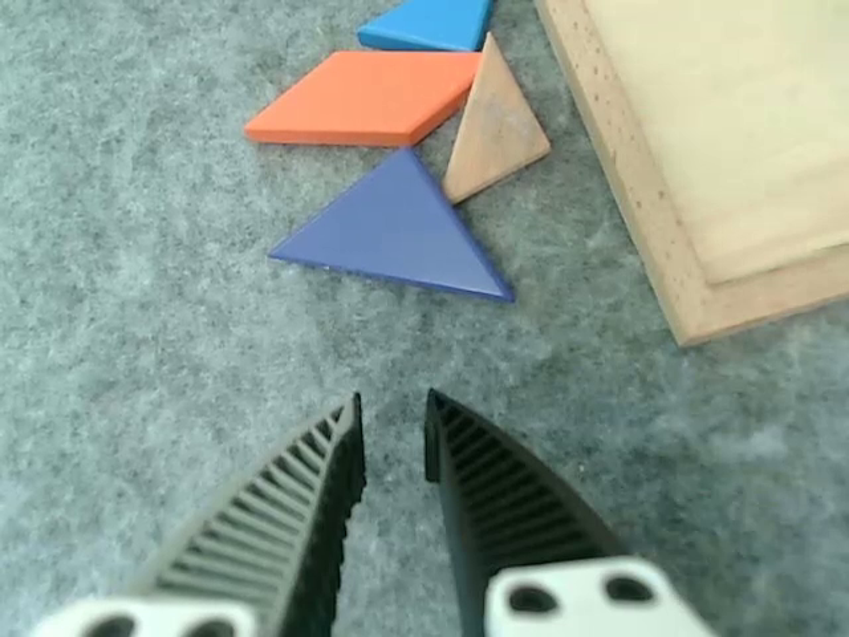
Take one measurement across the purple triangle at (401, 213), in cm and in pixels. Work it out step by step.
Actual size ≈ 3.4 cm
Opposite edges: (390, 280), (413, 151)
Apparent size = √((413 - 390)² + (280 - 151)²) = 131 px
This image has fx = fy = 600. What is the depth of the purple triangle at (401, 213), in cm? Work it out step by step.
Distance = focal length · actual size / apparent size = 600 · 3.4 / 131 = 15.6 cm
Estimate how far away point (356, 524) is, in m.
0.149
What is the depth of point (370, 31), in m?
0.173
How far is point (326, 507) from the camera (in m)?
0.098
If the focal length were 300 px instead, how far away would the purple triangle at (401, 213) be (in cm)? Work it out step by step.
Distance = focal length · actual size / apparent size = 300 · 3.4 / 131 = 7.8 cm
